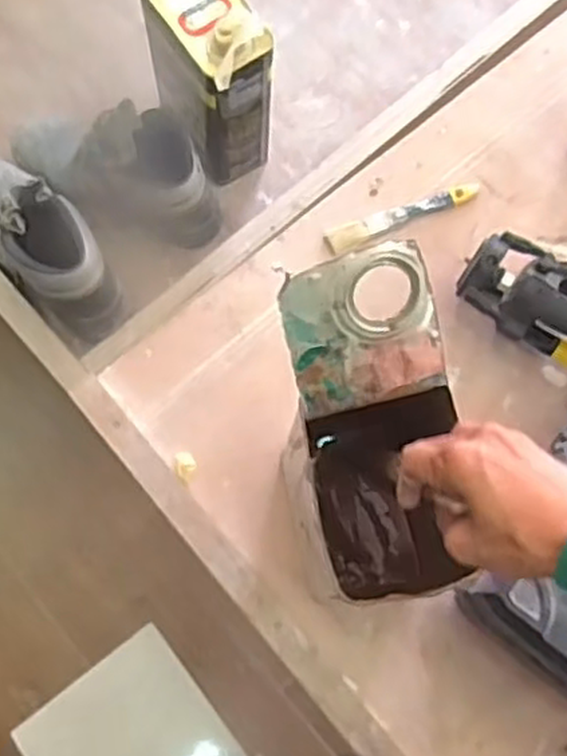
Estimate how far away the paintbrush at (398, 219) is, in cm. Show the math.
Opposite edges: (327, 246), (480, 187)
Real span parallel to the image plane ≈ 17.8 cm
Span in pixels = √((480 - 327)² + (246 - 187)²) = 164 px
Focal length ≈ 820 px
Distance = focal length · real span / span in pixels = 820 · 17.8 / 164 = 89.0 cm
